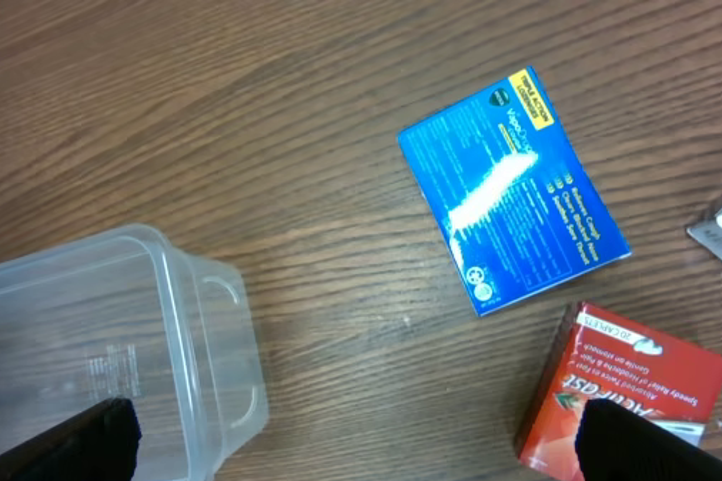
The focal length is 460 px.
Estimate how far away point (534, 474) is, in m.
0.256
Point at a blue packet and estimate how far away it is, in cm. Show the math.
Position in the image: (531, 233)
Edges: (463, 101), (555, 285)
Apparent size = sqrt((555 - 463)**2 + (285 - 101)**2) = 206 px
True size ~ 11.0 cm
Distance = focal length * true size / apparent size = 460 * 11.0 / 206 = 24.6 cm
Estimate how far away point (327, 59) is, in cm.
30.9
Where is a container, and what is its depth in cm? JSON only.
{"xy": [106, 319], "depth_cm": 33.0}
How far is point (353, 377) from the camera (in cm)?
28.5
